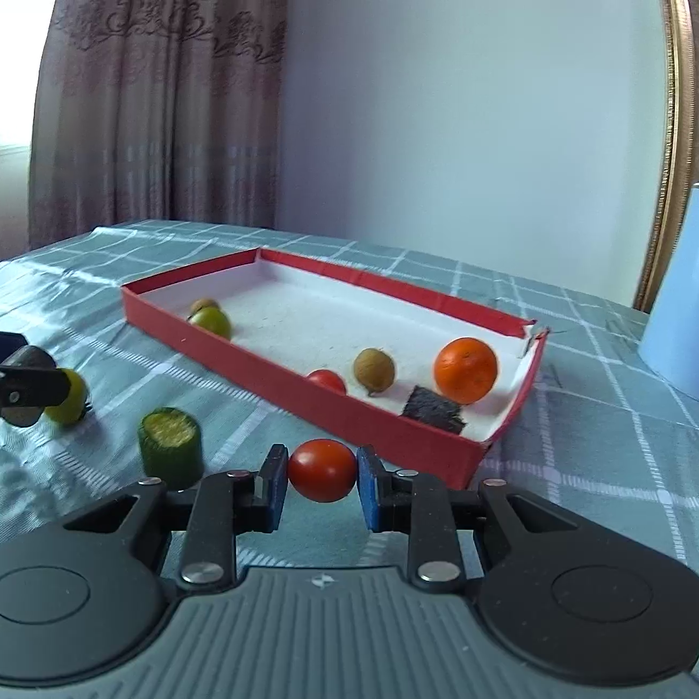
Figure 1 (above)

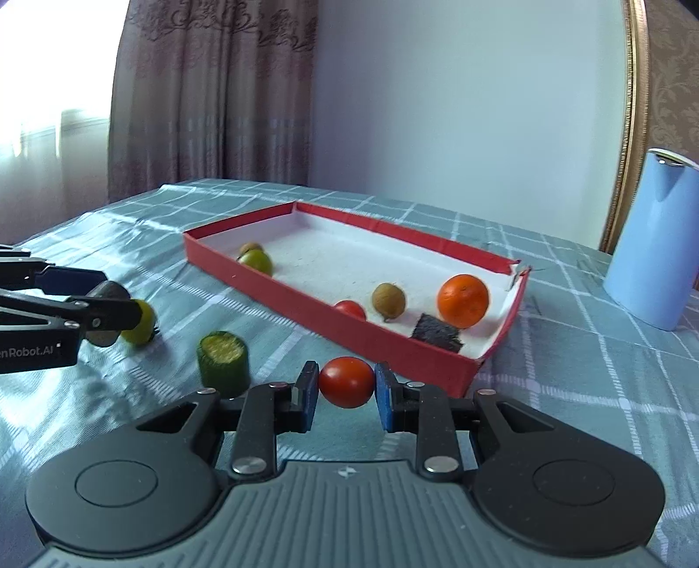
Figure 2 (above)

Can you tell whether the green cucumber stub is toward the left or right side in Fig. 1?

left

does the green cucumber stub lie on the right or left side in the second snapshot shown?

left

